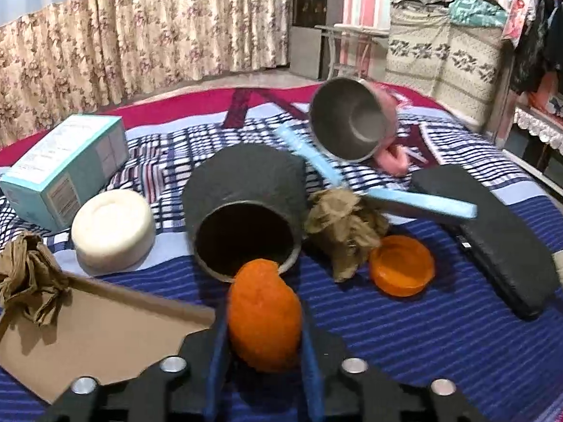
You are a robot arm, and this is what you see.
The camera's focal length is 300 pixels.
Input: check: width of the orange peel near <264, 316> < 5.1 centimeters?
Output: Yes
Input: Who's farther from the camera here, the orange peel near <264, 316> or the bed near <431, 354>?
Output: The bed
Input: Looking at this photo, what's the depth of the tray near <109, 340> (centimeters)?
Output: ~13.6 centimeters
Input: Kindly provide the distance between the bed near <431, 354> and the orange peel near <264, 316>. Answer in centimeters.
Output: ~10.0 centimeters
